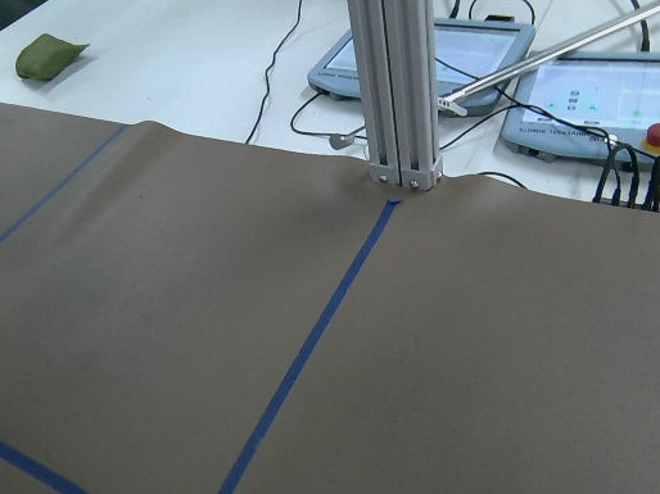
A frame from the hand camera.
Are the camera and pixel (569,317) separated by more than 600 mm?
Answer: no
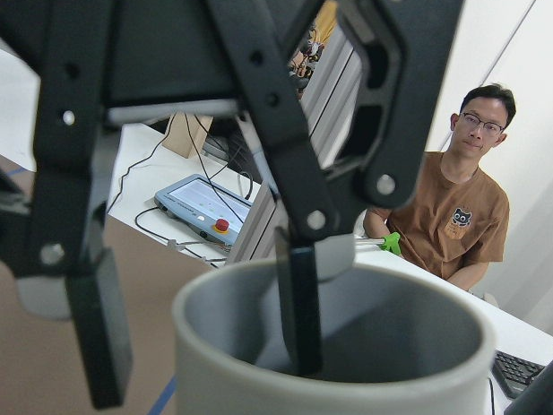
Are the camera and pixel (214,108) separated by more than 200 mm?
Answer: no
